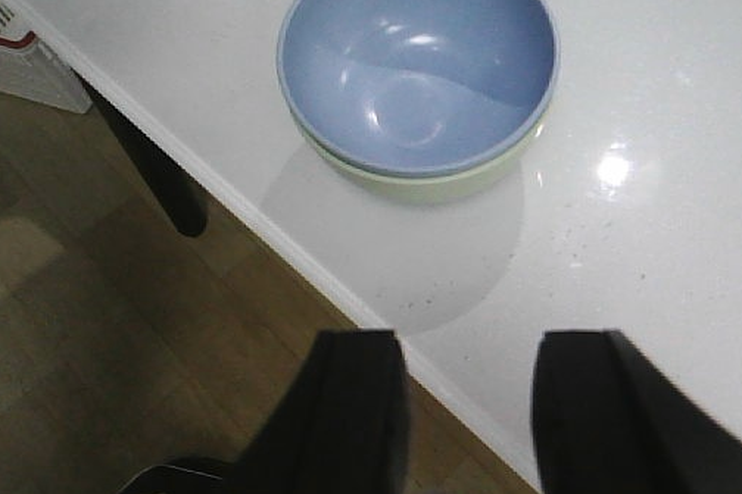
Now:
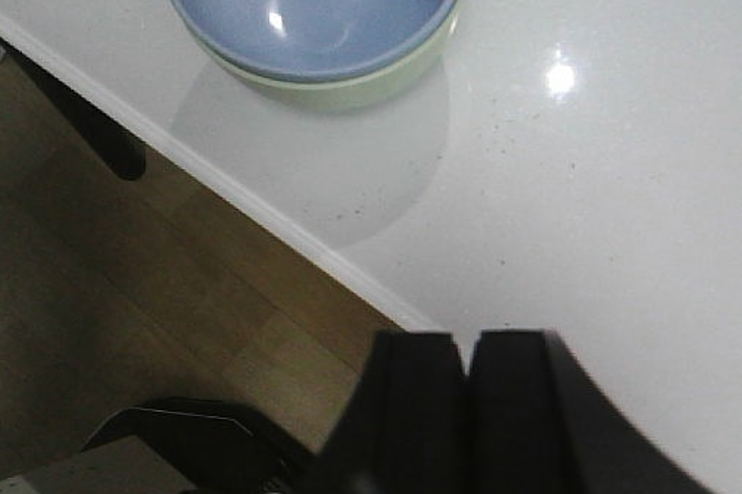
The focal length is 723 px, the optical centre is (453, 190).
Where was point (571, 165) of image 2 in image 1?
[641, 276]
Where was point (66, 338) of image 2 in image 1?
[109, 387]
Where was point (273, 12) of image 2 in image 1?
[369, 107]
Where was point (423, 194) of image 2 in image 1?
[493, 291]
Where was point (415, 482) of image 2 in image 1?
on the gripper
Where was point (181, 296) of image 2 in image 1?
[224, 355]
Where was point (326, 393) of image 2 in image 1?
hidden
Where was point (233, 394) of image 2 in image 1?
hidden
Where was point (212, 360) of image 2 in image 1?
[246, 425]
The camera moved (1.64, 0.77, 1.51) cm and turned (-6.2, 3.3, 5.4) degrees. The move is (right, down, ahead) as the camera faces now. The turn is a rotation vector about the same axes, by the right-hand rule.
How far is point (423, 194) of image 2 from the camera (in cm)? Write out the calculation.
Same point in image 1: (493, 291)
Lens distortion: small
Corrected for the turn = (493, 291) rotated by (6.2, -3.3, -5.4) degrees = (457, 210)
Disparity in x = 457 - 423 = 34 px
Pixels from centre = 457 - 453 = 4 px
Depth = (focal length * move right - pixels from centre * move ahead) / disparity = (723 * 1.64 - 4 * 1.51) / 34 = (1185.72 - 6.04) / 34 = 1179.68 / 34 = 34.7 cm
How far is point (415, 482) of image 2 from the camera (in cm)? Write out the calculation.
Same point in image 1: it moves with the camera, so can't triangulate
Depth by eye ~ 7.8 cm
